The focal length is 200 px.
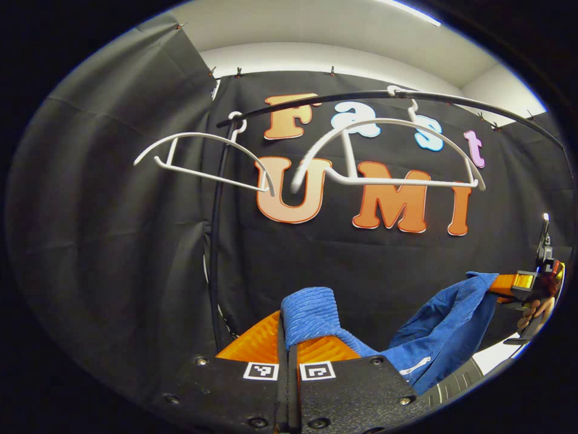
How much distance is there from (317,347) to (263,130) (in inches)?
35.70

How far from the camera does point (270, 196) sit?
0.815 m

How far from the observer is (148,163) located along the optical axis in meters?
0.482

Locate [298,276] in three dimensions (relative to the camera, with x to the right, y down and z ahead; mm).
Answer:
(43, 299, 809)

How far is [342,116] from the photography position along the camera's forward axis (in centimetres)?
74.2

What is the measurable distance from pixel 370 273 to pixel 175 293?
2.711 ft

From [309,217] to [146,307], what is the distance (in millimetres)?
765

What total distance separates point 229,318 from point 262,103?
126.3 centimetres

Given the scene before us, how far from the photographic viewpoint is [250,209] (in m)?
0.849

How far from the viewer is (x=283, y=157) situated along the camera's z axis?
79.0 centimetres

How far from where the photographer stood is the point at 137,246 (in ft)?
1.505

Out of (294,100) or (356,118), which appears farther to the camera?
(356,118)

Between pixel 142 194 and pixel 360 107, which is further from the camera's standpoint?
pixel 360 107

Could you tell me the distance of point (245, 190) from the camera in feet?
2.791

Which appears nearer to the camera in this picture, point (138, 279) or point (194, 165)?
point (138, 279)

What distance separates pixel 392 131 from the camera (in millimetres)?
688

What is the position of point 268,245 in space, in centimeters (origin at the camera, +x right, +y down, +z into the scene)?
(-9.2, 14.0, 83.6)
